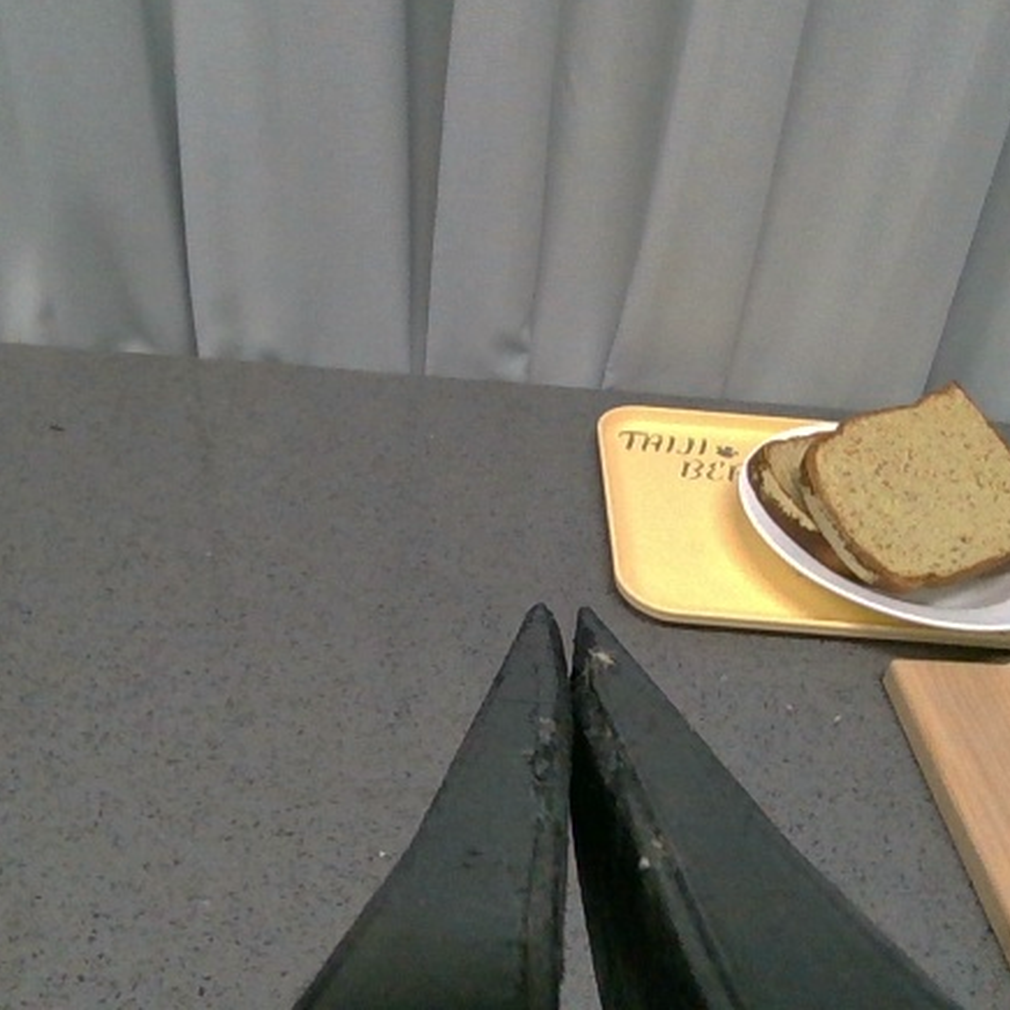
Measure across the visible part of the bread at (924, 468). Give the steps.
Physical size ≈ 11.2 cm
Edge pixels: (904, 407), (962, 581)
Size in pixels = √((962 − 904)² + (581 − 407)²) = 183 px
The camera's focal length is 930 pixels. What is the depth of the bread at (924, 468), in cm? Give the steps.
Distance from the camera = focal length × physical size ÷ size in pixels = 930 × 11.2 ÷ 183 = 56.9 cm
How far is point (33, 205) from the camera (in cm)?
69.9
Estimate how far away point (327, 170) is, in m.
0.659
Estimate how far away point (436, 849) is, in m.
0.065
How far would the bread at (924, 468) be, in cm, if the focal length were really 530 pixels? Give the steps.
Distance from the camera = focal length × physical size ÷ size in pixels = 530 × 11.2 ÷ 183 = 32.4 cm
